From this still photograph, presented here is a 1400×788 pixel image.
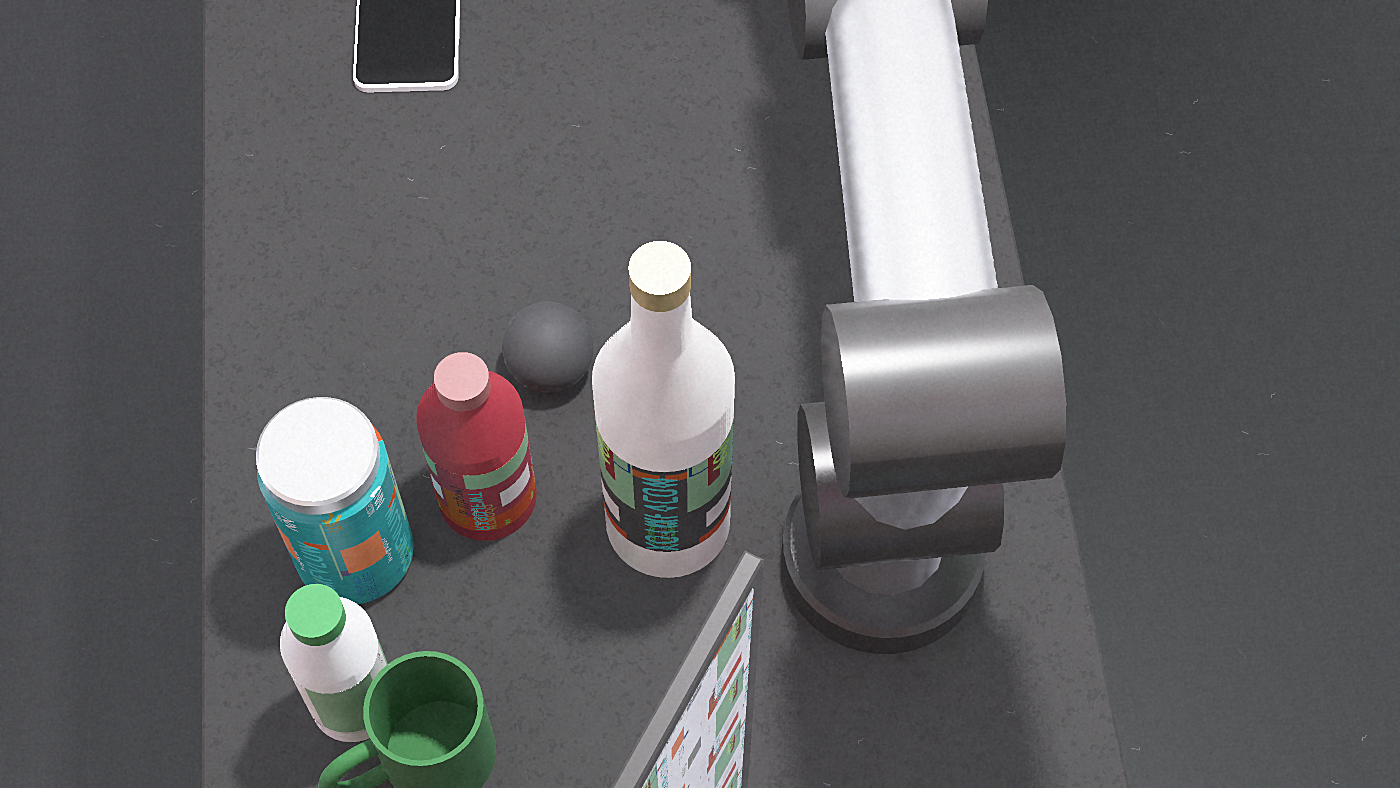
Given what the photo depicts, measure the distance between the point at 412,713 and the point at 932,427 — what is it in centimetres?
41.9

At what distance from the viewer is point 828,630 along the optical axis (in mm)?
1215

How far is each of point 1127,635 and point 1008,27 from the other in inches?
27.64

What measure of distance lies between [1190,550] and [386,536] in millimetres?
1015

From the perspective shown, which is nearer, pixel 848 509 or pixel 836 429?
pixel 836 429

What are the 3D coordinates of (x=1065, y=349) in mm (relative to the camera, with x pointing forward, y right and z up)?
(2063, 364, 44)

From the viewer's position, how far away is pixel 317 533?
1.139 metres

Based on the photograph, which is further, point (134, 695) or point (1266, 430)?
point (1266, 430)

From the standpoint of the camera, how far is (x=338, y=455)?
112.4cm

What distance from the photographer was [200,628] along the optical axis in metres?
1.928

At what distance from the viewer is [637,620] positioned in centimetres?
123.5

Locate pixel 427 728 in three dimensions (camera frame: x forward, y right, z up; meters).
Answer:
(1.200, -0.158, -0.194)

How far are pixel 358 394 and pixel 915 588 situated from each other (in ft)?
1.220

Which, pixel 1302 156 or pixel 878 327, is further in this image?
pixel 1302 156

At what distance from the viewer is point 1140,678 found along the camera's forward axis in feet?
6.253

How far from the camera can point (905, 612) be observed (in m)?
1.200

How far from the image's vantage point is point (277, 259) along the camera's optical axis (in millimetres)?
1350

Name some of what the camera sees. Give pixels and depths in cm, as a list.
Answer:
- bottle [477,449]: 115.7 cm
- jar [335,498]: 111.3 cm
